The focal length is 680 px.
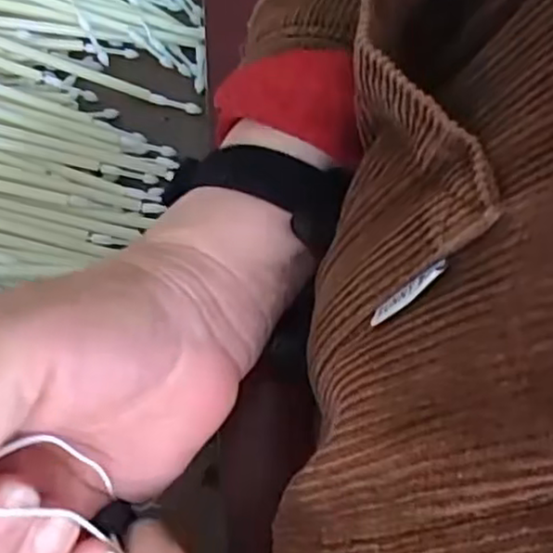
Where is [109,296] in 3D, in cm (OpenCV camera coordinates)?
(-4.9, 0.6, 19.7)

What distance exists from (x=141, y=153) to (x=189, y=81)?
58 mm

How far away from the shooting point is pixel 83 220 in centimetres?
33.2

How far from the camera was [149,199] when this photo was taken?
0.35 metres

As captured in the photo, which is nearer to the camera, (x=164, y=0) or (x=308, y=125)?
(x=308, y=125)

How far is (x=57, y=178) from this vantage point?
335 mm

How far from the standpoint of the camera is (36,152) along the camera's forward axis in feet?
1.10

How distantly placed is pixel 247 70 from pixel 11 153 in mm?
147

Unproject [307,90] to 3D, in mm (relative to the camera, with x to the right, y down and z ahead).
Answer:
(11, -65, 235)

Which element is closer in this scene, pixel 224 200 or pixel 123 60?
pixel 224 200

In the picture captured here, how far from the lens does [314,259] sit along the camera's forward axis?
248 mm

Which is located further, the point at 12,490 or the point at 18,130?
the point at 18,130

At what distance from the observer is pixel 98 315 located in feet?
0.63

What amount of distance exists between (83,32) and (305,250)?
0.718 ft

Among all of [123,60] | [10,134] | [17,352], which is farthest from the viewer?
[123,60]

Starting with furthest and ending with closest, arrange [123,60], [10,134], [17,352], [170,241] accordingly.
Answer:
[123,60]
[10,134]
[170,241]
[17,352]

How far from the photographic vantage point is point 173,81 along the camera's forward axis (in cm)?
38.4

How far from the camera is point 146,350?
0.659 feet

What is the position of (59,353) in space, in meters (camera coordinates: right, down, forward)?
(-0.059, 0.021, 0.186)

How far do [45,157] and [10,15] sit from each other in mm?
95

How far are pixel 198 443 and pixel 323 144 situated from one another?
0.11 m

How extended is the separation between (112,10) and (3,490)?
0.28 m

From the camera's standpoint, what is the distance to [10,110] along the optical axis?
0.34 m
